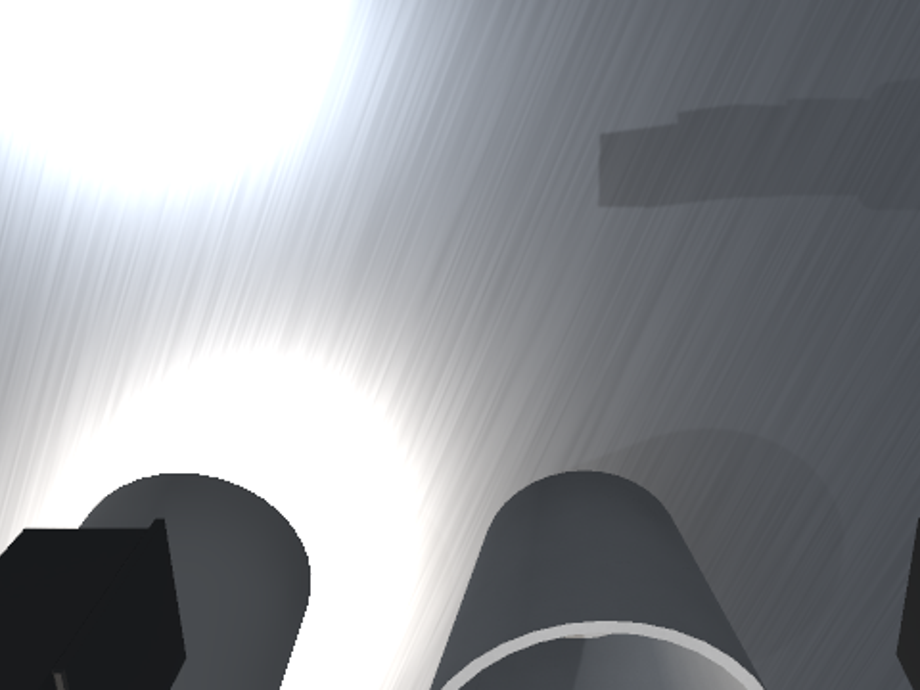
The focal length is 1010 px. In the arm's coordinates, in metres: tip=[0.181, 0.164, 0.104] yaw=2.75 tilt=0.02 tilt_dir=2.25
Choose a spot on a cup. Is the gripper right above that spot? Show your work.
Cup: at (585, 583)
Where the gripper would land: (538, 198)
Error right in the picture ~ 0.011 m
Error up in the picture ~ -0.071 m
Picture right, in the arm's axes = (cos(yaw), sin(yaw)) = (cos(2.75), sin(2.75)) = (-0.924, 0.382)
Picture up, in the arm's axes = (-sin(yaw), cos(yaw)) = (-0.382, -0.924)
Move = error right * picture right + error up * picture up = 0.011 * (-0.924, 0.382) + (-0.071) * (-0.382, -0.924) = (0.017, 0.070) m
Target = tip + move = (0.181, 0.164) + (0.017, 0.070) = (0.198, 0.234) m
Length of the move = sqrt(0.017**2 + 0.070**2) = 0.072 m
Lined up (within 0.02 m)? 0.072 >= 0.02, so no
